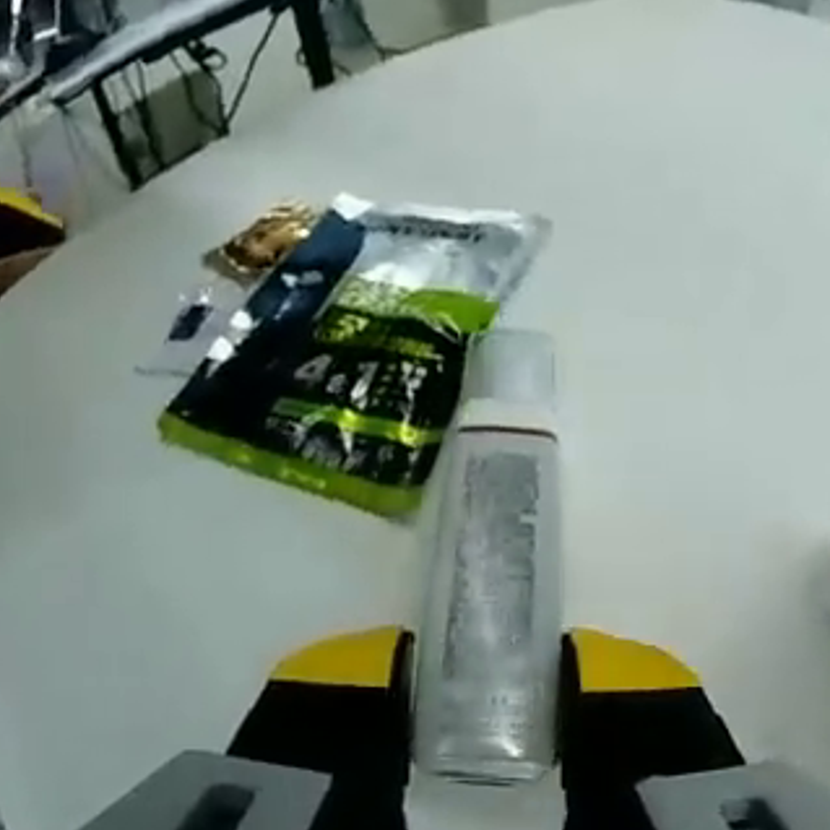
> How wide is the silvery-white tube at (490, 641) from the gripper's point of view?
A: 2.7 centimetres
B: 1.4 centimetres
A
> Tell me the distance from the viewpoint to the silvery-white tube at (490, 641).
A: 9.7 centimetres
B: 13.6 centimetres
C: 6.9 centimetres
A
